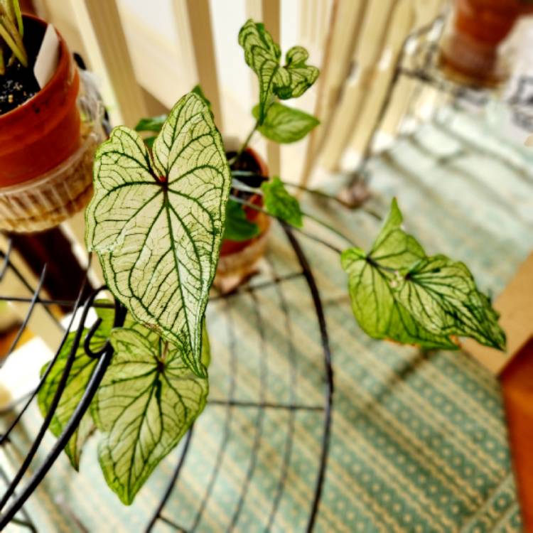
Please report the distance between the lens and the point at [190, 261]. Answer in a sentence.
The camera is 37.8 cm from the point at [190, 261].

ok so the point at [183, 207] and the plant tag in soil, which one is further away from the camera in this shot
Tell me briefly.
The plant tag in soil.

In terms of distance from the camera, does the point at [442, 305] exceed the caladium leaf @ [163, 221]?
yep

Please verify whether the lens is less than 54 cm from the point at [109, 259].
yep

